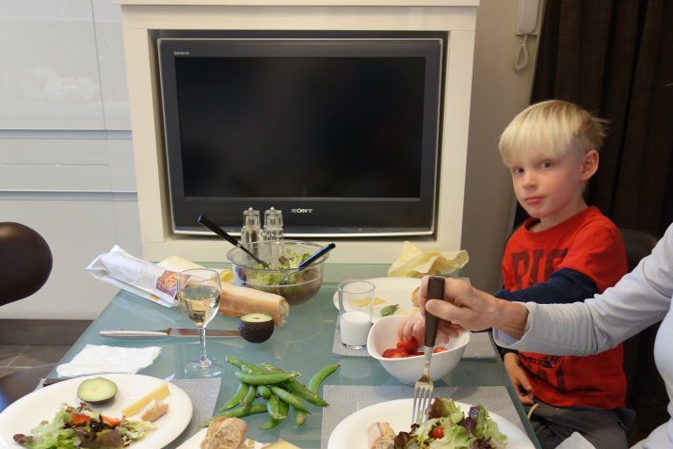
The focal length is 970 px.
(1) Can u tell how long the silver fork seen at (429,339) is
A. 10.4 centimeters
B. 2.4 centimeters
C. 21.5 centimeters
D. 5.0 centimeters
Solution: C.
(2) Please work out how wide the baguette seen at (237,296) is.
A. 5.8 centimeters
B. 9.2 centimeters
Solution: A.
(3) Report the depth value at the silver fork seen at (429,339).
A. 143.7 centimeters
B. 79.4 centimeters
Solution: A.
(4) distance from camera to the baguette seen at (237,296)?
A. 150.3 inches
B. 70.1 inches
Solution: B.
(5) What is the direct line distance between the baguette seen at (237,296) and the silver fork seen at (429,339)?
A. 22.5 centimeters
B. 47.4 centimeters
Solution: B.
